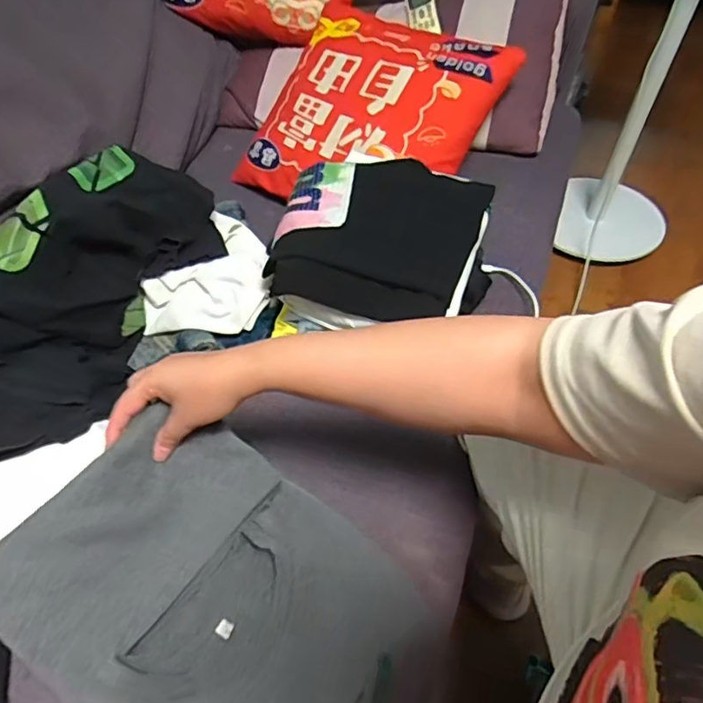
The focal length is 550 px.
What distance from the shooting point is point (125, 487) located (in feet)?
1.640

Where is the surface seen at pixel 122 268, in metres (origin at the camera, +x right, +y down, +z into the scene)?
(-0.297, -0.106, 0.705)

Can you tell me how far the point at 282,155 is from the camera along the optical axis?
88.2cm

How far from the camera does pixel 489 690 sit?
78.7 cm

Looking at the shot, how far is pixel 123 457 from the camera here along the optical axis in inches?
19.58

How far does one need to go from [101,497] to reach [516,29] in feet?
3.237

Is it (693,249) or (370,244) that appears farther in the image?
(693,249)

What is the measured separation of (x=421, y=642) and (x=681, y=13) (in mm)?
1390

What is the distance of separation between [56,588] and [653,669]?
1.451 feet

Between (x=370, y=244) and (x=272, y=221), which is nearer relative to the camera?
(x=370, y=244)

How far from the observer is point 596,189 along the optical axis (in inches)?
58.77

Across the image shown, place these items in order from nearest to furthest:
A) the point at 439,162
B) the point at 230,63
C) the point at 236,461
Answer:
1. the point at 236,461
2. the point at 439,162
3. the point at 230,63

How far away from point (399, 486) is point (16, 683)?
422mm

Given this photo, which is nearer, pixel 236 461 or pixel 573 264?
pixel 236 461

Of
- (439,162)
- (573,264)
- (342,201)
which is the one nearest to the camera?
(342,201)

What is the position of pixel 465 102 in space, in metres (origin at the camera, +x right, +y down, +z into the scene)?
(0.163, -0.361, 0.810)

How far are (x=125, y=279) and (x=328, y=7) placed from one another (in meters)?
0.600

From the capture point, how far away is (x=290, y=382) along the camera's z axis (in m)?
0.458

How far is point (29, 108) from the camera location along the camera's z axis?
29.54 inches

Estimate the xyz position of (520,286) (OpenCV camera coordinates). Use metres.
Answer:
(0.243, -0.094, 0.814)

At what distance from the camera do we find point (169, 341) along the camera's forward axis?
75.4 cm

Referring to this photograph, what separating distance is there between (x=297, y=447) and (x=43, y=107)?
0.602 meters

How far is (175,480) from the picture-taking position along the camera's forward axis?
519 mm
